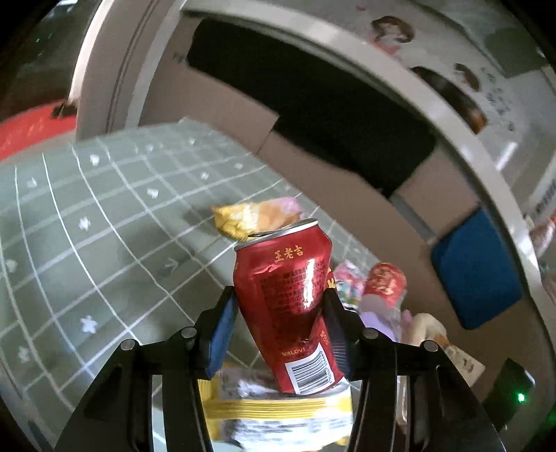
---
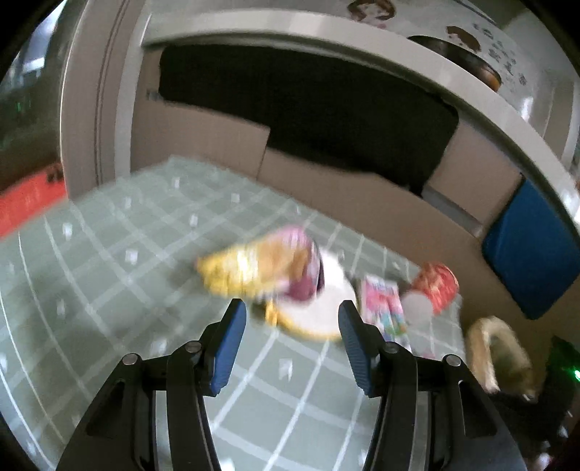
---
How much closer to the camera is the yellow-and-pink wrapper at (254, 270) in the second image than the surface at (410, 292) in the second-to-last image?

250 mm

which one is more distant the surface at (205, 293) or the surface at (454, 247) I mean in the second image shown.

the surface at (454, 247)

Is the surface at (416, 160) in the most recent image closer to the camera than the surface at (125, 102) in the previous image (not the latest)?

yes

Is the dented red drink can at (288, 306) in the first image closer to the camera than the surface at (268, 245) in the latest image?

yes

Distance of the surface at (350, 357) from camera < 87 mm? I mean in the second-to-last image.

yes

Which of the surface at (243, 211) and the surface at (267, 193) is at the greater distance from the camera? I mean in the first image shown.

the surface at (267, 193)

